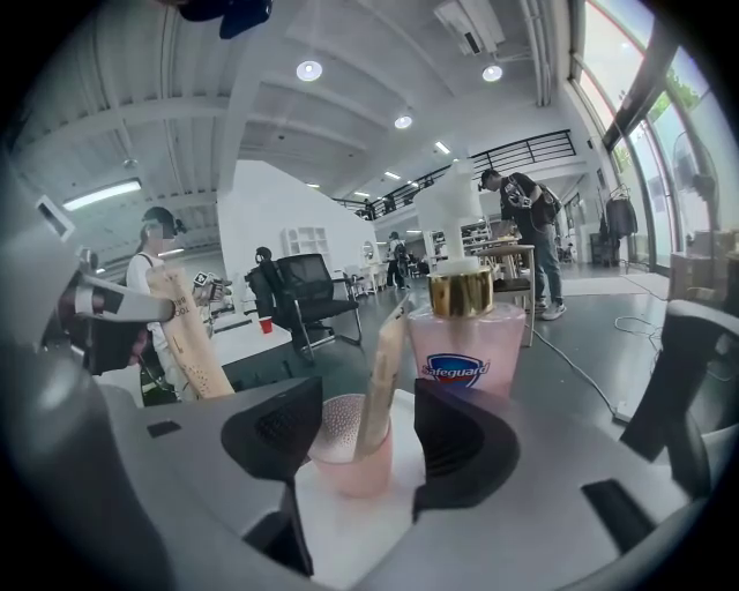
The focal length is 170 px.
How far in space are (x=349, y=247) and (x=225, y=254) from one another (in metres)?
2.962

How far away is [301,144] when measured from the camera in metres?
4.922

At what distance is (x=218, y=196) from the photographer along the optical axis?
1918 millimetres

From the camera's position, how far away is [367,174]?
683.4 centimetres

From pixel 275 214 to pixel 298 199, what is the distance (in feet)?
2.400

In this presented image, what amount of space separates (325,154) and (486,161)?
5.721 meters

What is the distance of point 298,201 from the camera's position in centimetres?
359.8

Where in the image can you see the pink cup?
(346, 449)

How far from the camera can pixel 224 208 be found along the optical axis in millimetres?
2029

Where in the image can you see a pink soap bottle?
(467, 342)

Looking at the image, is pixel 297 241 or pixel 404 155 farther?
pixel 404 155

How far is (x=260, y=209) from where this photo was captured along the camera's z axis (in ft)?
9.765

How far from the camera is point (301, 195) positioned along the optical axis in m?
3.671

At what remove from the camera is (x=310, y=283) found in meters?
1.703

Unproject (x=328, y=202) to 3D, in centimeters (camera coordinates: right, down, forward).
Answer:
(-102.1, -236.5, 415.2)

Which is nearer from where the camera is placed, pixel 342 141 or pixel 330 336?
pixel 330 336

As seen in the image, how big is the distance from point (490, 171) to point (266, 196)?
12.684ft

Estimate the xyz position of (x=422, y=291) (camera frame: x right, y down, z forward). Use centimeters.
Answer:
(115.3, -5.9, 364.8)

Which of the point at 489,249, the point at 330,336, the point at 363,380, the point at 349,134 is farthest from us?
the point at 349,134
